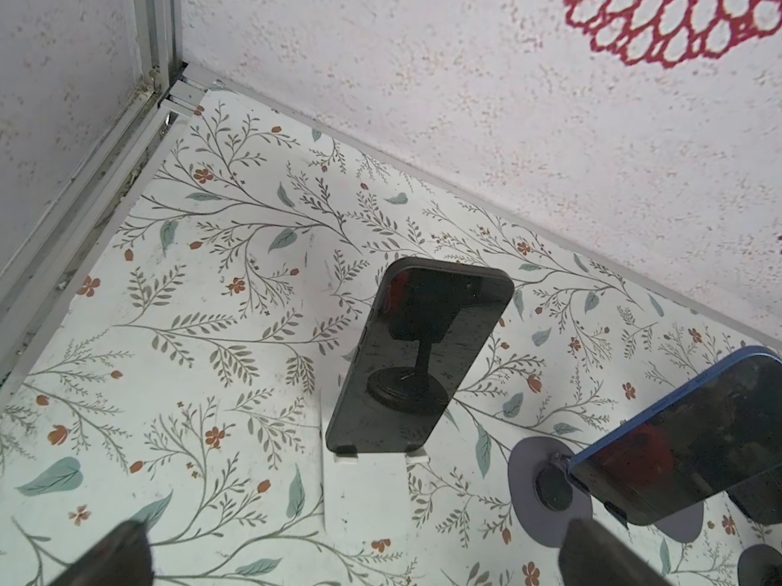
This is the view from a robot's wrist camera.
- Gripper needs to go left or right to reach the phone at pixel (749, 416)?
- Right
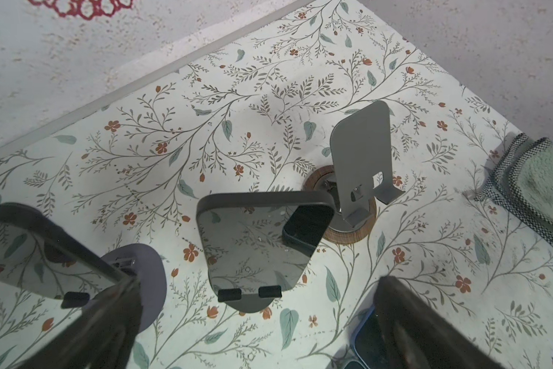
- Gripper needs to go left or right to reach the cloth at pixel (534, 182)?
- Right
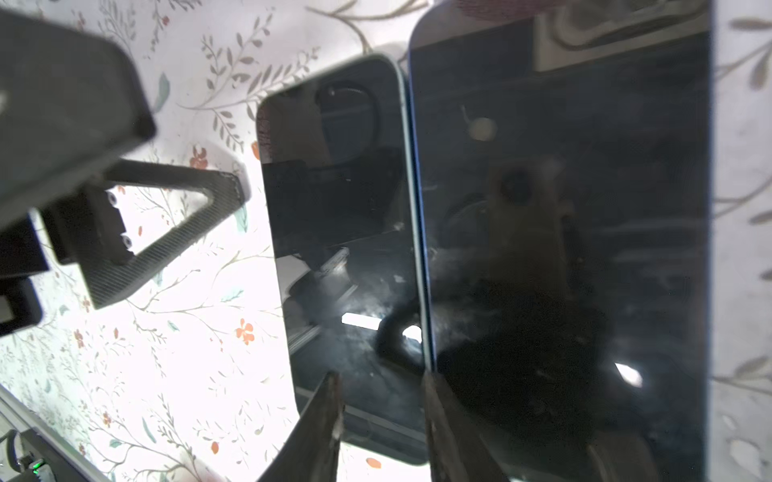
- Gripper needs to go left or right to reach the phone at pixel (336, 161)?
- Left
